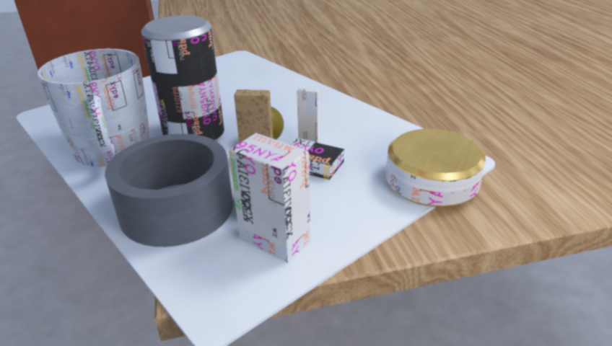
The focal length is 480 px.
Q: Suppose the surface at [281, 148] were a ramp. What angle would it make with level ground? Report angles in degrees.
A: ~0°
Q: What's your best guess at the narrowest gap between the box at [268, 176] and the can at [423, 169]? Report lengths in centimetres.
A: ~9.6cm
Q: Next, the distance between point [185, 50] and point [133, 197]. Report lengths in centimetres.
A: ~16.0cm
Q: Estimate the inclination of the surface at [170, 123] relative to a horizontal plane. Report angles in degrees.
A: ~90°
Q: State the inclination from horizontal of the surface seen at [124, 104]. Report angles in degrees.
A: ~87°
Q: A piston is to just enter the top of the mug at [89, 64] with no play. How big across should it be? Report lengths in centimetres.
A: ~8.6cm
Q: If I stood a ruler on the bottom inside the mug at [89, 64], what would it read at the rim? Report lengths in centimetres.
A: ~8.5cm
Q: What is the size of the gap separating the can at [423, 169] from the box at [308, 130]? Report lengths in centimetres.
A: ~7.7cm
